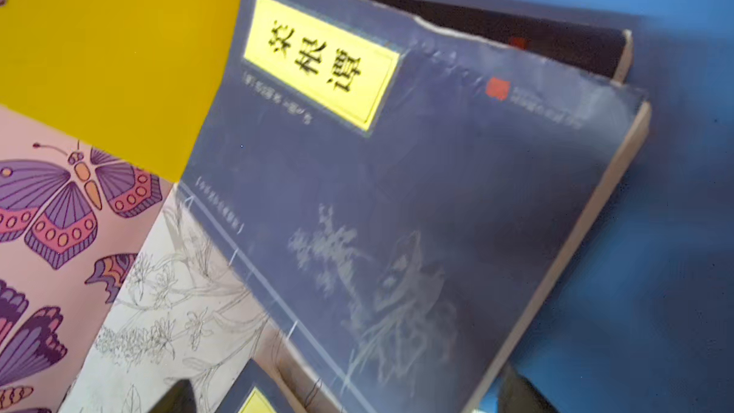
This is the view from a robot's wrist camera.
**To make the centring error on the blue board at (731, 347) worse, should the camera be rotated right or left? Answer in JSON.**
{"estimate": "left"}

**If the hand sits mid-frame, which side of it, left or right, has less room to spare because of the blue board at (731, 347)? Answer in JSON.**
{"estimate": "right"}

